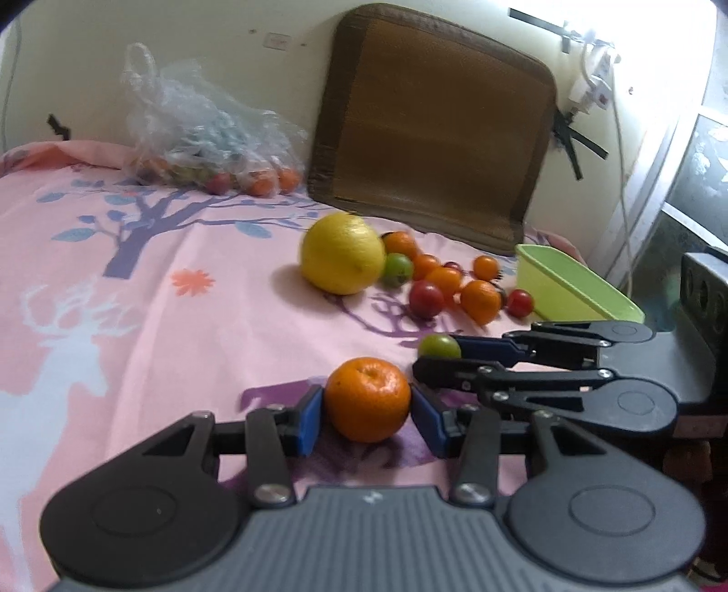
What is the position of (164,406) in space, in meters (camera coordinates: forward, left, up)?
(0.131, 0.096, -0.043)

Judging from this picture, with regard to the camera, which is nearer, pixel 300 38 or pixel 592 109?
pixel 300 38

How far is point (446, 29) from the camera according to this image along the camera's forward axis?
35.1 cm

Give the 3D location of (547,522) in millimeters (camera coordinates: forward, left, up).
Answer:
(47, -31, -38)

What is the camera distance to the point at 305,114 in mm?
413

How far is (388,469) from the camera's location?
0.483 ft

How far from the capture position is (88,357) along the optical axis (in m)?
0.129

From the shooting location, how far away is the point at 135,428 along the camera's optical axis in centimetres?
11.6

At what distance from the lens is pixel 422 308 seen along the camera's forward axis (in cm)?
25.3

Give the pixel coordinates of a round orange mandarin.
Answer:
[367, 399]

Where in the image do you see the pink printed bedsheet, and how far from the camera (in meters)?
(191, 328), 0.174 meters

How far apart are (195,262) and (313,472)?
6.87 inches

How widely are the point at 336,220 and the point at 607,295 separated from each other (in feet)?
1.293

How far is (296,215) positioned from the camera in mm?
367

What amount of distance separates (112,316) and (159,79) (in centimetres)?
35.2

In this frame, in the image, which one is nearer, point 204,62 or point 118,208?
point 118,208

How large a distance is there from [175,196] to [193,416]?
1.056 ft

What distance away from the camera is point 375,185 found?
480 millimetres

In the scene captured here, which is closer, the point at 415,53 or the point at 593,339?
the point at 593,339
